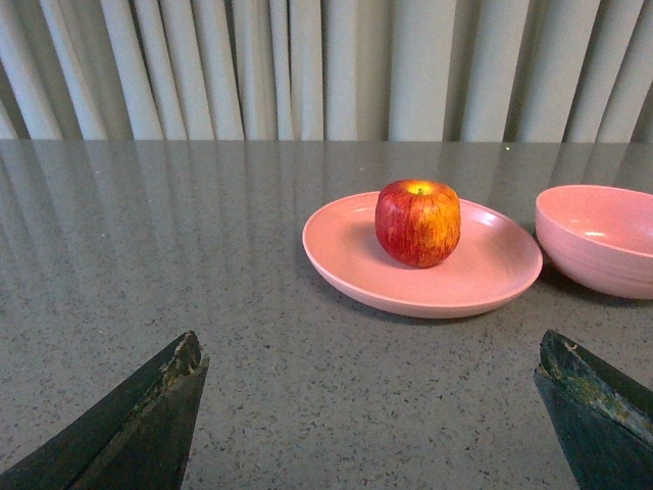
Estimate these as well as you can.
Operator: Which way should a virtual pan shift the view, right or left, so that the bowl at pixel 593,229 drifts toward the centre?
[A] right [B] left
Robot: A
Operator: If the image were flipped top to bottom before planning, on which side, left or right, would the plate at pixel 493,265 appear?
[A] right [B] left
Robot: A
